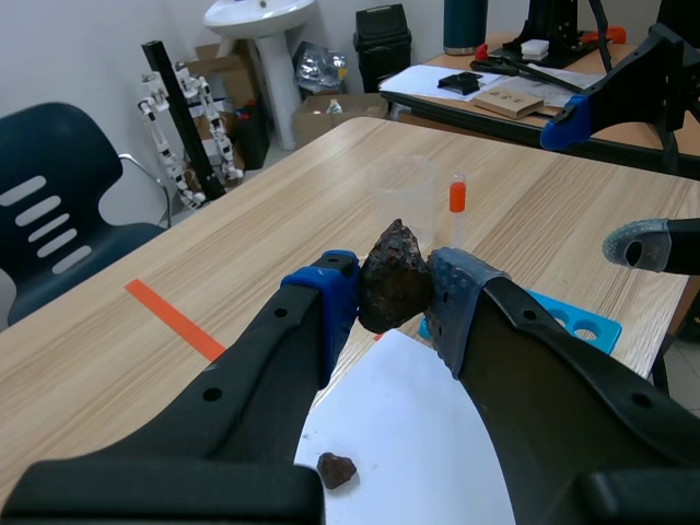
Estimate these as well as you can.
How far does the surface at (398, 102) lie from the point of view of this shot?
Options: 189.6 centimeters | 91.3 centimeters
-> 91.3 centimeters
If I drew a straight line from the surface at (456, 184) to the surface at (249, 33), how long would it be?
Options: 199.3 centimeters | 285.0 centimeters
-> 199.3 centimeters
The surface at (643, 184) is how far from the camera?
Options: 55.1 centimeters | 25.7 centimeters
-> 55.1 centimeters
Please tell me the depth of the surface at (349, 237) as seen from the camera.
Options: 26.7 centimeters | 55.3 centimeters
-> 55.3 centimeters
